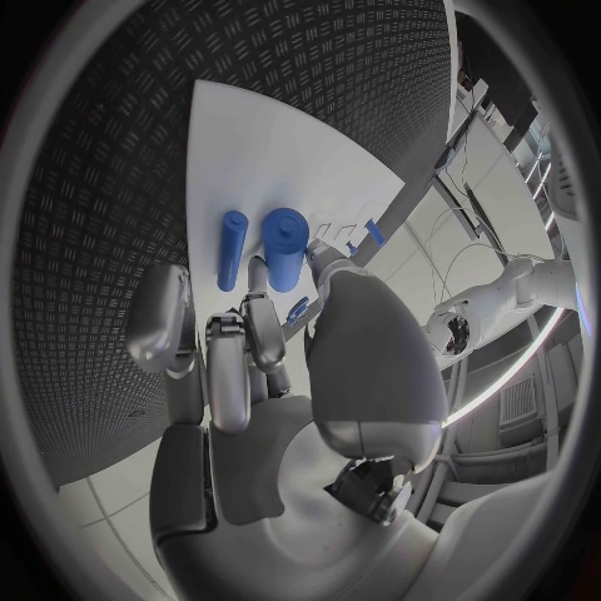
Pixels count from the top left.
Along the viewing direction, how far away is pixel (307, 145) (mm)? Tell me briefly. 89 millimeters from the camera.
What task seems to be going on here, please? A robot hand seems to be reaching for blue cylindrical objects on a white surface.
The slimmer blue pin near (232, 248) — depth (mm)? Tell me briefly. 89 millimeters, roughly.
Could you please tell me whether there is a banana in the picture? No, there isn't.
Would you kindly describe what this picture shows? A fisheye view shows a grey robotic hand near blue cylinders and smaller blue pieces on a white surface, with a dark patterned area on the left and another robot arm on the right.
